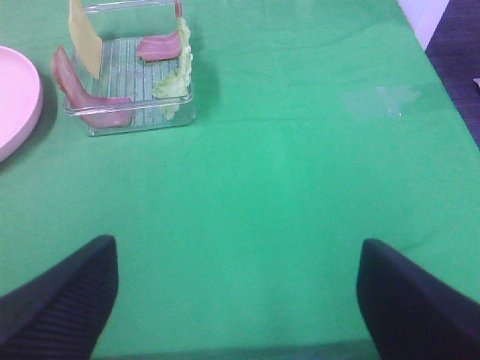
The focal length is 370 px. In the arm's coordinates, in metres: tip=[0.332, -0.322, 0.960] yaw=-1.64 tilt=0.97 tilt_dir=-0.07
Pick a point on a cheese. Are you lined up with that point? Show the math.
Cheese: at (84, 37)
Spot straight below the gripper: below the picture
Error right in the picture ≈ -0.182 m
Error up in the picture ≈ 0.349 m
Picture right, in the arm's axes = (cos(yaw), sin(yaw)) = (cos(-1.64), sin(-1.64)) = (-0.069, -0.998)
Picture up, in the arm's axes = (-sin(yaw), cos(yaw)) = (0.998, -0.069)
Move = error right × picture right + error up × picture up = -0.182 × (-0.069, -0.998) + 0.349 × (0.998, -0.069) = (0.361, 0.158) m
Goal = tip + move = (0.332, -0.322) + (0.361, 0.158) = (0.693, -0.164) m
Length of the move = √(0.361² + 0.158²) = 0.394 m
Lined up (within 0.02 m)? 0.394 ≥ 0.02, so no
